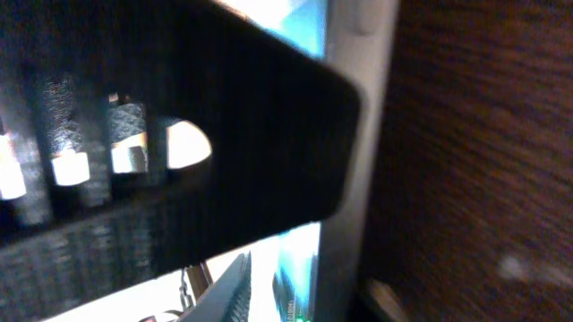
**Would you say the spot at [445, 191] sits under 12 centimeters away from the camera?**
yes

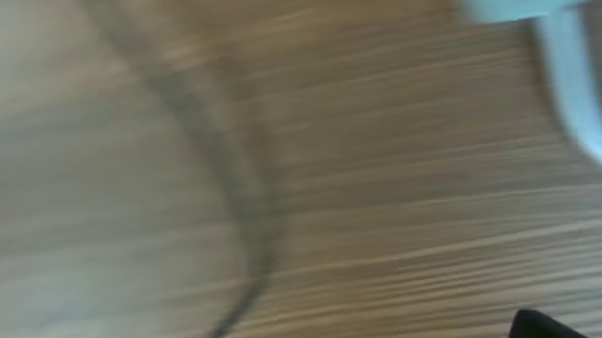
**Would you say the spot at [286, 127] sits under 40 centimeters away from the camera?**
yes

